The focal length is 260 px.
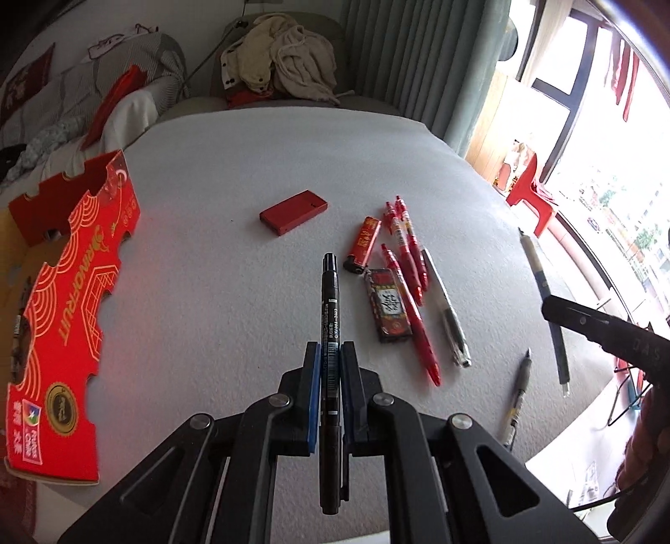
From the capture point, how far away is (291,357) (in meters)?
0.176

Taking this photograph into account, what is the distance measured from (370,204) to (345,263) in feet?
0.368

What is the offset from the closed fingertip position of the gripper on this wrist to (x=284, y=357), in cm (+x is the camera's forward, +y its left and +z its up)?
(4.5, 3.1, -1.5)

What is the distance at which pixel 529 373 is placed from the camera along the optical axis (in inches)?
6.95

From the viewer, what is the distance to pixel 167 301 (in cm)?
18.6

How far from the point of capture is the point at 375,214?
28.8 cm

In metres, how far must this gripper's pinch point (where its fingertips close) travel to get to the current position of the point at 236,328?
0.086

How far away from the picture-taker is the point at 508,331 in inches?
8.37

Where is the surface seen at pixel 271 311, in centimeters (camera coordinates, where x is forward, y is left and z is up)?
(19.6, 4.4, -2.0)

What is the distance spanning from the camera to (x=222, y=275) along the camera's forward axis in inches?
8.28

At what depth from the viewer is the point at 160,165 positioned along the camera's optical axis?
1.059 feet

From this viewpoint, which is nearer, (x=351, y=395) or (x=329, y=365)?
(x=351, y=395)

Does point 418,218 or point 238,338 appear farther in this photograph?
point 418,218

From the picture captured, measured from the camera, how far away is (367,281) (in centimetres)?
21.8

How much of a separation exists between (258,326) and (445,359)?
151 mm

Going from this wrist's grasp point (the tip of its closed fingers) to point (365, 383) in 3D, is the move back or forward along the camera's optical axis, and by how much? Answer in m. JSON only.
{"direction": "back", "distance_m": 0.040}

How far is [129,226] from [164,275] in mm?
88

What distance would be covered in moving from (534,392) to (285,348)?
236 millimetres

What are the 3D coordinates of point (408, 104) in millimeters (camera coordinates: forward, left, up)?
(844, -339, 765)

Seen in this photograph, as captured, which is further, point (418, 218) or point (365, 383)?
point (418, 218)

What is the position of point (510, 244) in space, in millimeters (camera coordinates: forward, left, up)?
(305, -267, 62)

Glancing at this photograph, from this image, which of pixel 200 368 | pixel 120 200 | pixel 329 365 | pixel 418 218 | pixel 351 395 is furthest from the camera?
pixel 418 218

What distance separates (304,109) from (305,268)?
0.516 meters

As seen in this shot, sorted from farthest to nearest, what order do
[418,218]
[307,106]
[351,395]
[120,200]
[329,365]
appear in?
[307,106]
[418,218]
[120,200]
[329,365]
[351,395]

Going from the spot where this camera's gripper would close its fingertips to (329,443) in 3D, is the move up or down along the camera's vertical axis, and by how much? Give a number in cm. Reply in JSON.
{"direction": "down", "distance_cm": 2.9}

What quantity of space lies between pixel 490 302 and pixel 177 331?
29.5 cm

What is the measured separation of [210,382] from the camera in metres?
0.156
